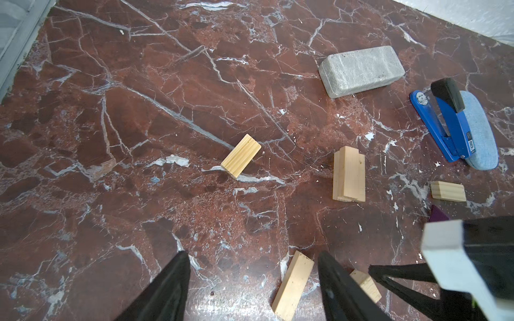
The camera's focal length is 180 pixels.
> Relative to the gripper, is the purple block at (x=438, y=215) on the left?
no
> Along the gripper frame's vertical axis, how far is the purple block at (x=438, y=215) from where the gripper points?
It's 5.3 inches down.
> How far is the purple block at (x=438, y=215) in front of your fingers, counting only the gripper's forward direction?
The purple block at (x=438, y=215) is 6.9 inches ahead.
